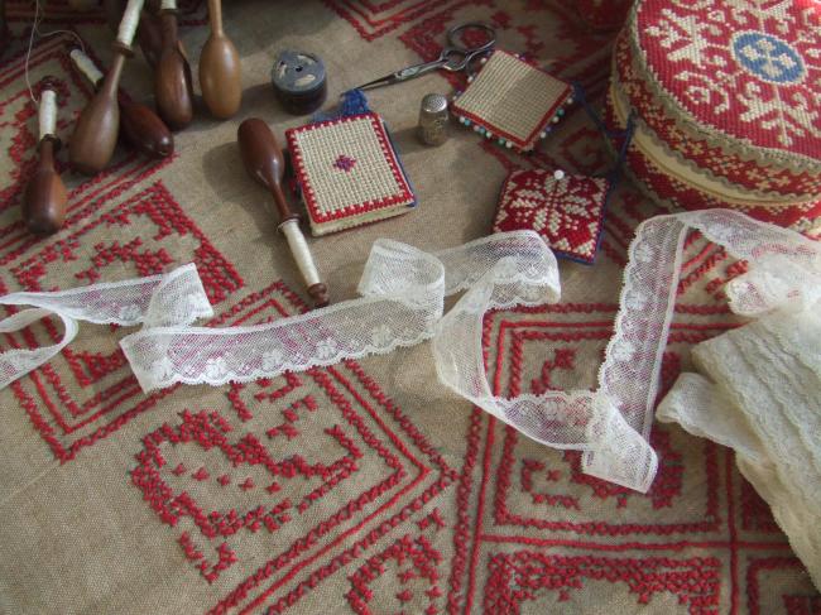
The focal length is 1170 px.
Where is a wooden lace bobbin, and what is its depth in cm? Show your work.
Pixel: (270, 178)
Opposite edges: (248, 120), (323, 304)
Size in pixels = √((323 − 248)² + (304 − 120)²) = 199 px
Real size ≈ 9.9 cm
Distance from the camera = focal length × real size / size in pixels = 1170 × 9.9 / 199 = 58.2 cm
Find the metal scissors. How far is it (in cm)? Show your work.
Pixel: (445, 58)
Opposite edges: (358, 89), (495, 33)
Size in pixels = √((495 − 358)² + (89 − 33)²) = 148 px
Real size ≈ 8.1 cm
Distance from the camera = focal length × real size / size in pixels = 1170 × 8.1 / 148 = 64.0 cm
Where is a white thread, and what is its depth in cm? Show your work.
Pixel: (301, 251)
Opposite edges: (287, 220), (315, 283)
Size in pixels = √((315 − 287)² + (283 − 220)²) = 69 px
Real size ≈ 3.3 cm
Distance from the camera = focal length × real size / size in pixels = 1170 × 3.3 / 69 = 56.0 cm
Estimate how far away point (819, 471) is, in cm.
49.5
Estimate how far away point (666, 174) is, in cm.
57.2
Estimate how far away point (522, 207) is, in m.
0.58
